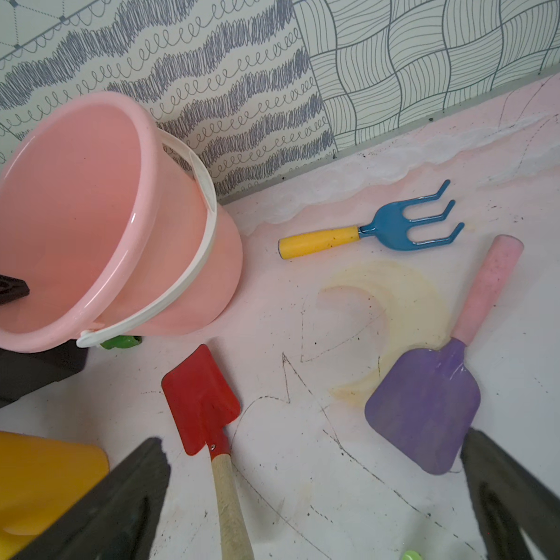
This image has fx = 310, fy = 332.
(1) What side-to-side motion aligns the claw with the pink handle at (506, 249) (millimeters)? Format: JSON Count right as positive.
Solution: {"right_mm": 173}
(2) Along the gripper's pointing direction, would the yellow handle at (297, 246) lie beyond a 200 mm advance? Format: JSON
Solution: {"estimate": true}
(3) If I wanted my jaws lined up with the yellow handle at (297, 246), how far would I slide sideways (millimeters)? Format: JSON Positive means right.
Solution: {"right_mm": -18}
(4) Is the purple scoop at (419, 409) on the left or right of the gripper as seen in the photo? Format: JSON
Solution: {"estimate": "right"}
(5) How far are the tips of the gripper jaws from the blue fork at (391, 226) (millimeters)? Format: JSON
Solution: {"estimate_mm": 306}
(6) Robot self-check: advance 90 mm in gripper direction; still short of the pink handle at (506, 249)? Format: JSON
Solution: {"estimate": true}
